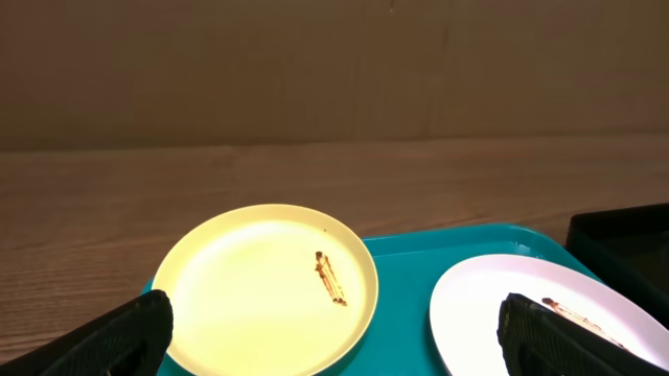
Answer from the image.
Depth to the point at (x=250, y=85), please. Round it. Spell it out.
Answer: fifty-five centimetres
Depth of the point at (x=592, y=253) from the viewer? Round it. Spell it out.
Answer: thirty-three centimetres
What's the z-distance of the point at (x=391, y=227) from the camera? Round it. Spell it out.
Answer: forty-one centimetres
Depth to the point at (x=379, y=97), please. Round it. Spell it out.
Answer: fifty-nine centimetres
